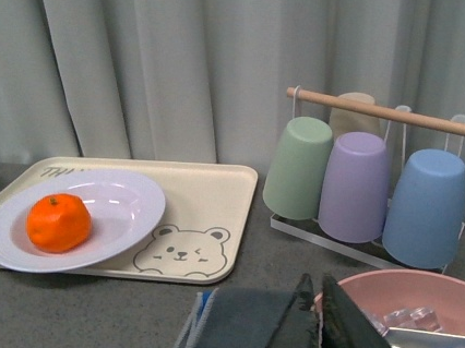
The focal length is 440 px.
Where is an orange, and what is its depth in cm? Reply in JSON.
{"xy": [59, 223], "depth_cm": 51.9}
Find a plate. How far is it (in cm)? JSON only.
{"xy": [124, 201], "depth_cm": 63.3}
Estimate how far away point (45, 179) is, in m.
0.70
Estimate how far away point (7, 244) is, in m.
0.51
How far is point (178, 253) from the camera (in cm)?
54.6
